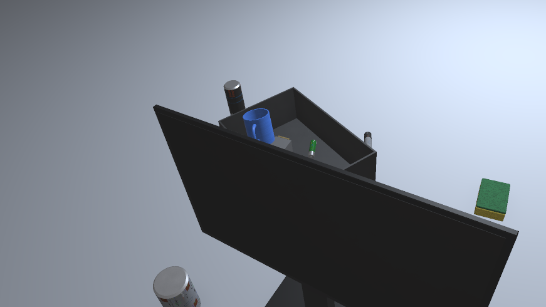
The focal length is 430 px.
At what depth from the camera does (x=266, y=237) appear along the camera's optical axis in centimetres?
75.3

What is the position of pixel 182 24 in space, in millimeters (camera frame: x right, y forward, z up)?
(-435, 2043, 617)

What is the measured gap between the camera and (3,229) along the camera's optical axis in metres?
1.191

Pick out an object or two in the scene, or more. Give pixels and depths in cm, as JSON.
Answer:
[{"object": "battery", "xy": [312, 149], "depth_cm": 123.6}, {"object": "sponge", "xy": [492, 199], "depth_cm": 100.6}, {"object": "can", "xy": [176, 291], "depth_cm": 84.8}, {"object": "mug", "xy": [259, 125], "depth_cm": 116.9}]

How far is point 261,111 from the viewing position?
1221mm

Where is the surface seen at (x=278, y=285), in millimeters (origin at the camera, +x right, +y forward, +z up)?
(11, 951, -294)

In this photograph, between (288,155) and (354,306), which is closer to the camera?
(288,155)

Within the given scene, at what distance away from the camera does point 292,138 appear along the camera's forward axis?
131.1 centimetres

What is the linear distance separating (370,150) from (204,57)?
0.968 meters

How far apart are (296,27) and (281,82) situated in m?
0.431

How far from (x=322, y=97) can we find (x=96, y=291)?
900mm

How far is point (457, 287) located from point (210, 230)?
1.630 feet

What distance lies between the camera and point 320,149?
49.54 inches

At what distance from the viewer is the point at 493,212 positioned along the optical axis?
99.0cm

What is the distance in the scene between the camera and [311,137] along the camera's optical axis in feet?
4.276

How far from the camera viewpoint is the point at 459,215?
45.7 cm

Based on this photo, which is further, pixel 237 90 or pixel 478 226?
pixel 237 90
